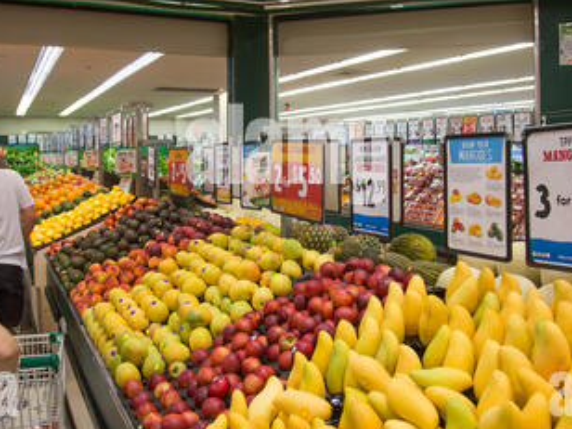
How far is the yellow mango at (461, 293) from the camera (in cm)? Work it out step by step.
Opposite edges: (470, 276), (470, 312)
Physical size ≈ 12.7 cm
Size in pixels = 312 − 276 = 36 px
Focal length ≈ 600 px
Depth = focal length × physical size / size in pixels = 600 × 12.7 / 36 = 211.7 cm
